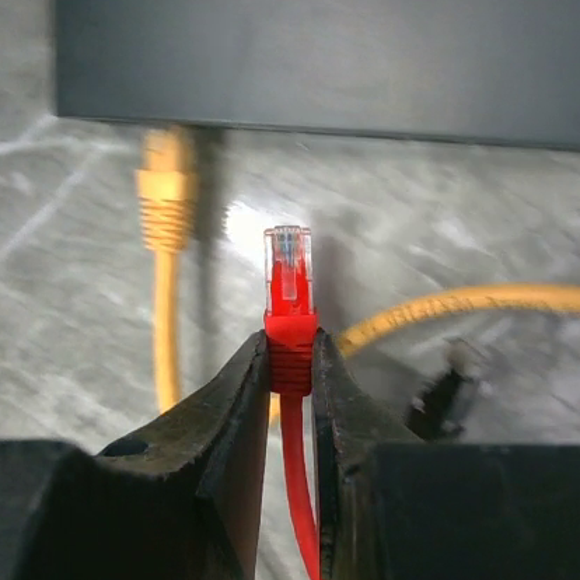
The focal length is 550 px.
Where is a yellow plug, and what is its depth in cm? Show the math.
Pixel: (167, 177)
Endpoints: (168, 130), (168, 252)
Apparent span = 252 - 130 = 122 px
Actual span ≈ 3.2 cm
Distance from the camera = focal length × actual span / apparent span = 550 × 3.2 / 122 = 14.4 cm
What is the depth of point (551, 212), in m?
0.139
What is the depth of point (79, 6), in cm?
13.6
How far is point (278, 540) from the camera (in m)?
0.179
